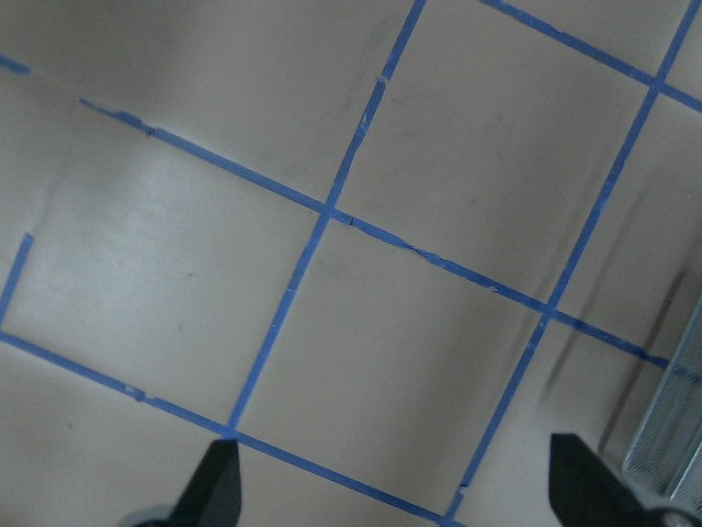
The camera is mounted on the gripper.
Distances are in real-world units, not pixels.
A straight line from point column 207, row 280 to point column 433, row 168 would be 24.1 cm long.
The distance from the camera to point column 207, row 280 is 49.1 cm.
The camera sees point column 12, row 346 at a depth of 49.3 cm.
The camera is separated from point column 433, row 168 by 48.5 cm.
